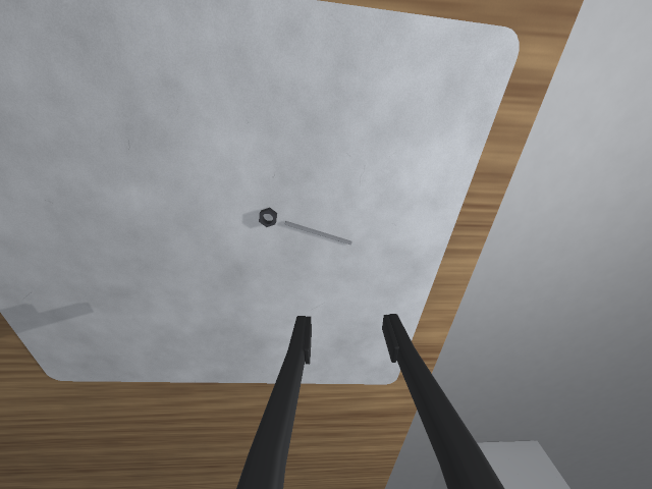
Operator: Depth reading at the nut seen at column 264, row 220? A rough figure will do.
Robot: Approximately 19 centimeters.
Operator: Find out if the spot at column 332, row 14 is farther than 5 centimeters from the camera
Robot: Yes
Operator: How far away does the spot at column 381, row 460 sit from the point where this was shot? A rough figure will do.
Robot: Maybe 42 centimeters.
Operator: Say the depth of the spot at column 525, row 61. A rough figure will do.
Robot: It's 15 centimeters away.
Operator: Under 70 centimeters from the camera, the spot at column 376, row 412?
Robot: Yes
Operator: How far from the camera would you say the spot at column 157, row 462 is? A rough figure will do.
Robot: That's 38 centimeters.
Operator: I want to know how far the spot at column 430, row 45 is from the camera. A rough figure will do.
Robot: Around 14 centimeters.
